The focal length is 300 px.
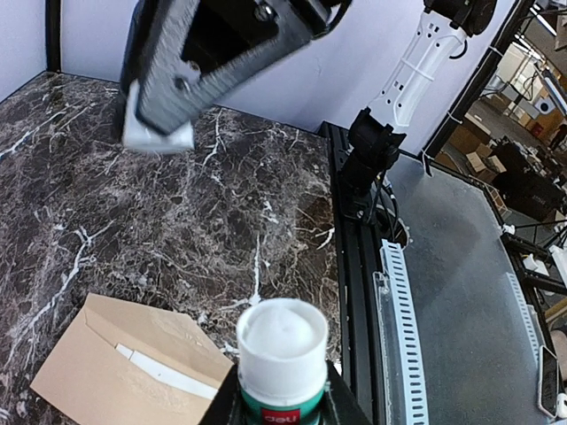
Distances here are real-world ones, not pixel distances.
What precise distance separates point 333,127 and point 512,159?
124.16 inches

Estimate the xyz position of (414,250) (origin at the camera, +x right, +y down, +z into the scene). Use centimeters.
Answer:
(24.2, 6.3, 49.4)

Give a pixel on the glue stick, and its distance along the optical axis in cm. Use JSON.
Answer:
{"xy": [282, 350], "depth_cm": 5.8}

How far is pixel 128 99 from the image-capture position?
0.305 feet

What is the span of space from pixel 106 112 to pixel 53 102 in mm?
134

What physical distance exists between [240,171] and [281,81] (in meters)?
0.280

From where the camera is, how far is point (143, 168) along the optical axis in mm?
430

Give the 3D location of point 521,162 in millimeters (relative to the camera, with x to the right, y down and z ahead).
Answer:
(2644, -554, 2504)

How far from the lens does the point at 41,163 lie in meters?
0.369

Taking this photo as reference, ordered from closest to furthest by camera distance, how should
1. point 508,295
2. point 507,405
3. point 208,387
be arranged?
point 208,387 < point 507,405 < point 508,295

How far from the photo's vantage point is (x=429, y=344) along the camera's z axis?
371 mm

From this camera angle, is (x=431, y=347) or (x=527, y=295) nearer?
(x=431, y=347)

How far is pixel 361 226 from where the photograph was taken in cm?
49.3

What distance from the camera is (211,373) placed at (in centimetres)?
26.8

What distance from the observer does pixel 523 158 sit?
2.502 m

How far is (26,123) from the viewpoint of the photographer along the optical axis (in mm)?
409

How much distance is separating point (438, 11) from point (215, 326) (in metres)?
0.500

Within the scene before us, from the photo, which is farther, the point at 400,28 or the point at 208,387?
the point at 400,28
